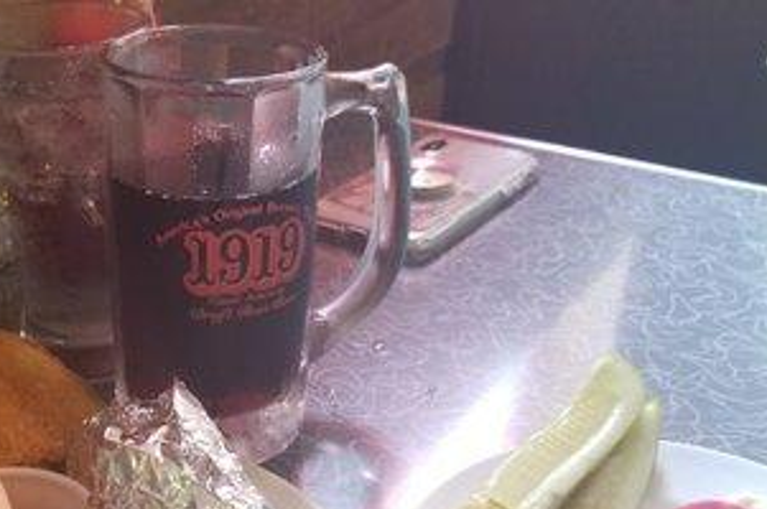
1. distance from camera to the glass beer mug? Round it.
Approximately 57 centimetres.
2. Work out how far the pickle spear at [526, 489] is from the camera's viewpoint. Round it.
The depth is 58 centimetres.
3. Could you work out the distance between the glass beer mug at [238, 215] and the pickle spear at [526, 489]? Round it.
approx 13 centimetres
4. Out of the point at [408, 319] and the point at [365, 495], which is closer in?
The closer one is the point at [365, 495].
